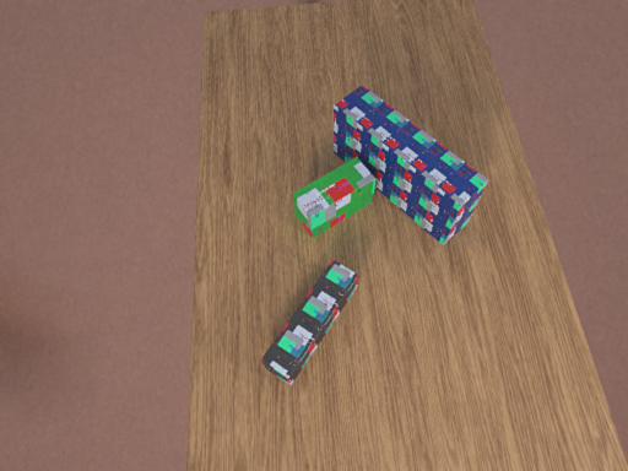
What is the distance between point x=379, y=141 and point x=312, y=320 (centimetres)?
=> About 27.1 centimeters
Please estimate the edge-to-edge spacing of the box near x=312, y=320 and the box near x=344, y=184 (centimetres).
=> About 6.5 centimeters
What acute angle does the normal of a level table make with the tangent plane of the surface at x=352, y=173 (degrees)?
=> About 90 deg
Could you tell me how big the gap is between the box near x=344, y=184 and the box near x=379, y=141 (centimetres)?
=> About 1.5 centimeters
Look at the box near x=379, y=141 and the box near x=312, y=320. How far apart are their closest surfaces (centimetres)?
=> About 14.3 centimeters
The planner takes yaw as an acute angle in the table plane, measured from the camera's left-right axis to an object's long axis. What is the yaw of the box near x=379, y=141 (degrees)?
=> About 48 deg
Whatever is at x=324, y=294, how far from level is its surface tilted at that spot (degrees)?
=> About 0 deg
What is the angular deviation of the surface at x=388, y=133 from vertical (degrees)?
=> About 90 deg
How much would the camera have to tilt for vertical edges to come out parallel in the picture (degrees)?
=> About 62 deg
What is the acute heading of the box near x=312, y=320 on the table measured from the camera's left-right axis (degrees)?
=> About 56 deg
